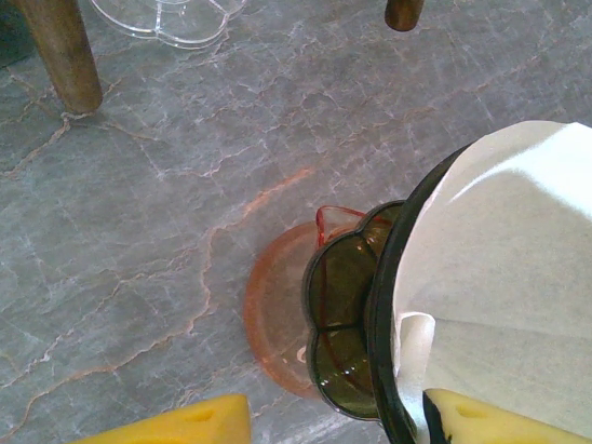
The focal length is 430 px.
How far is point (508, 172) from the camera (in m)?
0.12
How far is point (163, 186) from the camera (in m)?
0.23
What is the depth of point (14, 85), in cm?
21.3
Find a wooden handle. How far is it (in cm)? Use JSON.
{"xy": [53, 16], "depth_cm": 15.2}
